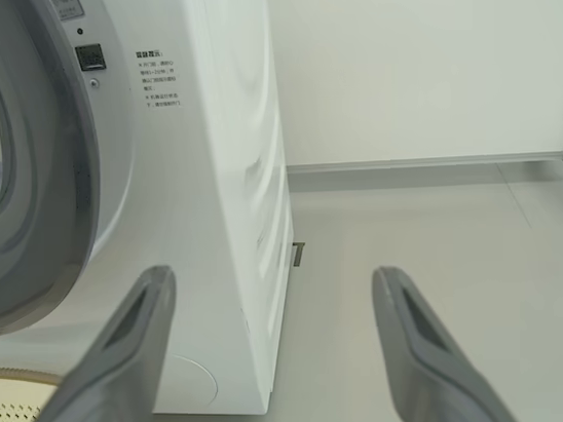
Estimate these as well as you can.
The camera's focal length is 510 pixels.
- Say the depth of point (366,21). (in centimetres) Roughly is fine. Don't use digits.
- Ninety-seven centimetres.
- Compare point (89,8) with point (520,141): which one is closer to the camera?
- Point (89,8).
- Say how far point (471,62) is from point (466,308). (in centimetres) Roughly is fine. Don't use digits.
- Forty-eight centimetres.
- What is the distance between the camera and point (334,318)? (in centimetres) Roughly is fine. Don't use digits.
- Seventy-eight centimetres.
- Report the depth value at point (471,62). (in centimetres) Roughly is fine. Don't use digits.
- Ninety-nine centimetres.
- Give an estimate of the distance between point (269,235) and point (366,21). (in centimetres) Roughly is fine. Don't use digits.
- Fifty centimetres.
